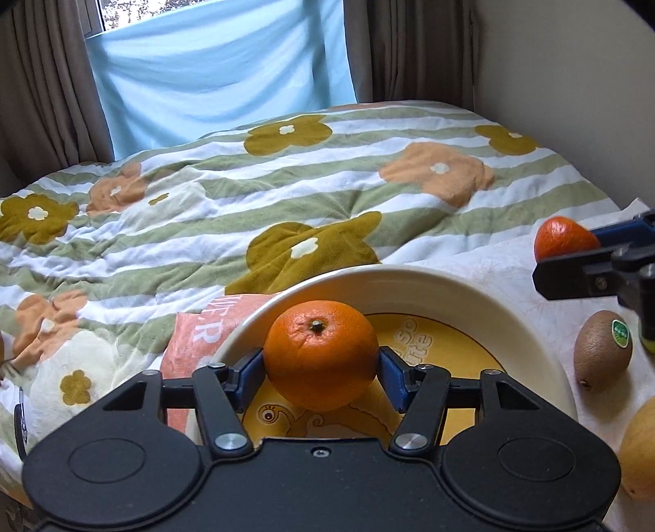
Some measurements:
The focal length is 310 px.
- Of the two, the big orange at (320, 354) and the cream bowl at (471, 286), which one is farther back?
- the cream bowl
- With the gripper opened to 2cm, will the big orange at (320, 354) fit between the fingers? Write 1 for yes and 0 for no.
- 0
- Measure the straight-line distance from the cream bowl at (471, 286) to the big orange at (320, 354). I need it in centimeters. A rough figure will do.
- 10cm
